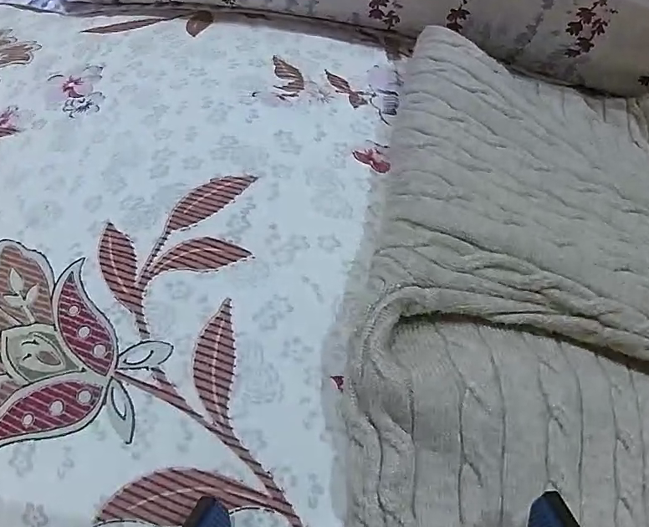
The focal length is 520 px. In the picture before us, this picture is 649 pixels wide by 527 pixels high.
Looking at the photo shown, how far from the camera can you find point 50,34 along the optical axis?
249 millimetres

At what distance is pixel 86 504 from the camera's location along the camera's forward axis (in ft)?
0.369

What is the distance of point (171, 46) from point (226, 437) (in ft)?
0.656

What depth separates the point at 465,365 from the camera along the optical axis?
137mm

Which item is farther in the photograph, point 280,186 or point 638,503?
point 280,186

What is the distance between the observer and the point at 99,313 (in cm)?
14.7

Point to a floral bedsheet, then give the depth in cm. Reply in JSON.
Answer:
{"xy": [48, 330], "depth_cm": 14.2}

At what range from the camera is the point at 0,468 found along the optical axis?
0.114 meters

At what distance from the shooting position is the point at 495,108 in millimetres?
201

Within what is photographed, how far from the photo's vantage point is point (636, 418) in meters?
0.137

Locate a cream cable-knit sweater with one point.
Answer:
(635, 497)

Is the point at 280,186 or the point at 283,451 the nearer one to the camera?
the point at 283,451

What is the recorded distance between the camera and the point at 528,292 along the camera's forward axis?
14.6 centimetres

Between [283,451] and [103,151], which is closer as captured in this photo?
[283,451]

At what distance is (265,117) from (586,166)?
0.136 m

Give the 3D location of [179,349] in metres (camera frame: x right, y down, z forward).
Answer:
(-0.042, 0.023, 0.143)

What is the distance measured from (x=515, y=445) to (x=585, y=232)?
0.081 metres

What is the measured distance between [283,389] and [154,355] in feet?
0.129

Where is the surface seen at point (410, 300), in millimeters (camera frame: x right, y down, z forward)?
(23, 10, 139)
